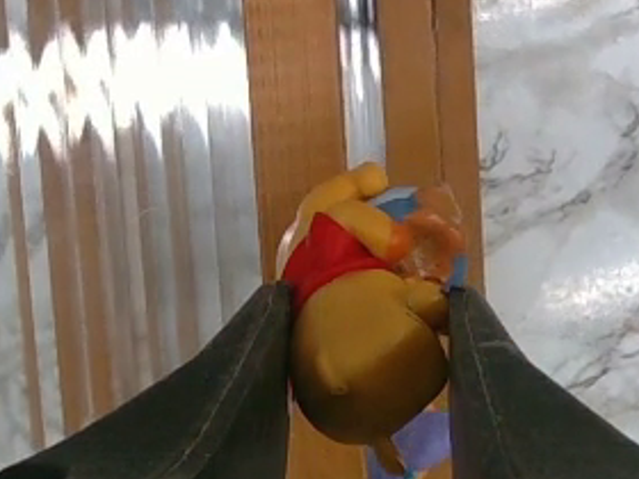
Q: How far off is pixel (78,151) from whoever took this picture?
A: I'd say 200 millimetres.
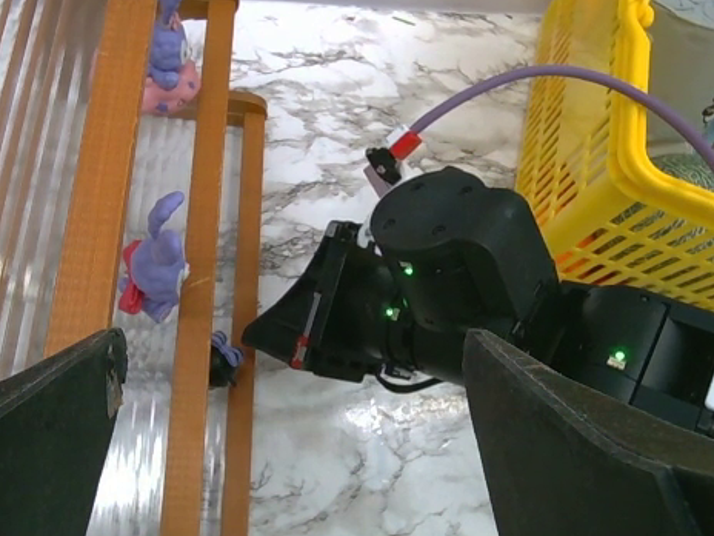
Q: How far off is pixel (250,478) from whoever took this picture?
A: I'd say 472 millimetres.
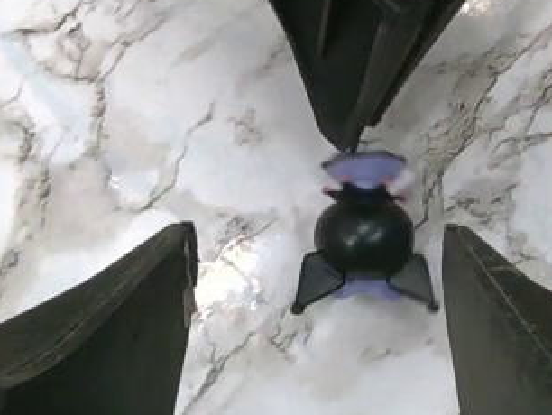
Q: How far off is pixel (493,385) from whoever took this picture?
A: I'd say 97 millimetres.
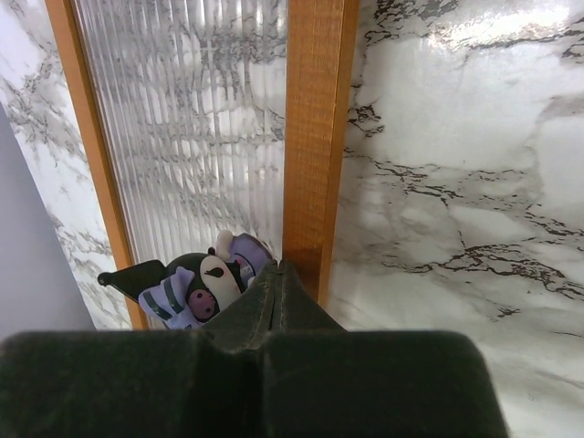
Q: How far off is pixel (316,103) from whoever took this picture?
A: I'd say 114 millimetres.
